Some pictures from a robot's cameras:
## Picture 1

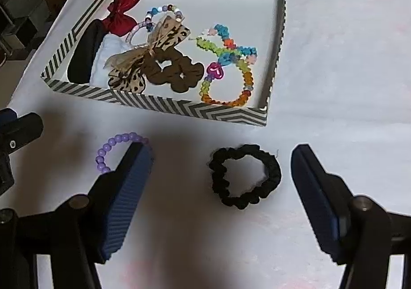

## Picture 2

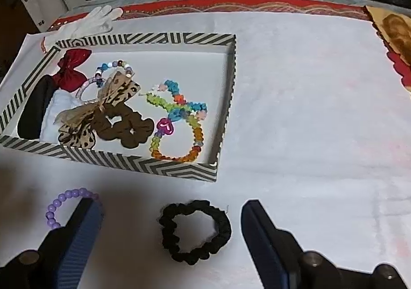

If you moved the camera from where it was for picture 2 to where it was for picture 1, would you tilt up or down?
down
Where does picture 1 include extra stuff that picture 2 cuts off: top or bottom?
bottom
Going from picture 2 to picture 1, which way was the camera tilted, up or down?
down
